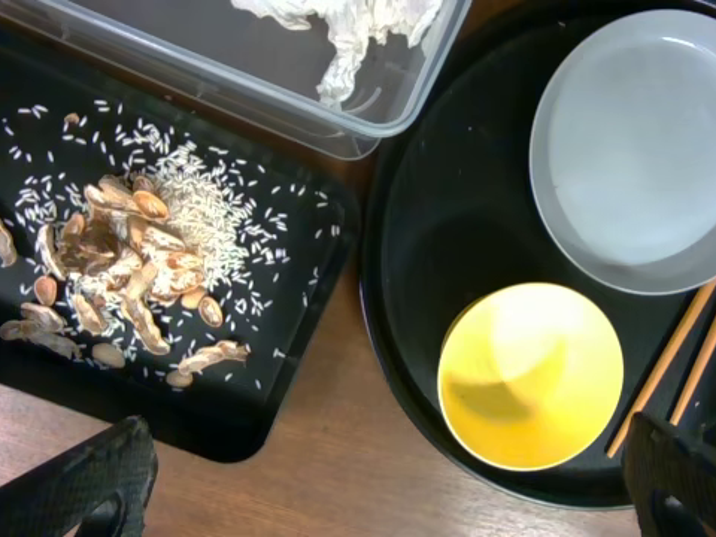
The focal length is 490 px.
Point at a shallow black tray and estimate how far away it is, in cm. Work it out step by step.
Location: (211, 418)
Edge pixels: (58, 403), (175, 107)
Size in the image = sqrt((175 - 58)^2 + (403 - 107)^2) = 318 px
Real size: about 19.5 cm
Distance from the camera = focal length * real size / size in the image = 490 * 19.5 / 318 = 30.0 cm
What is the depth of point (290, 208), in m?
0.316
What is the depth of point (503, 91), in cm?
32.7
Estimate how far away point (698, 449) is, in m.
0.076
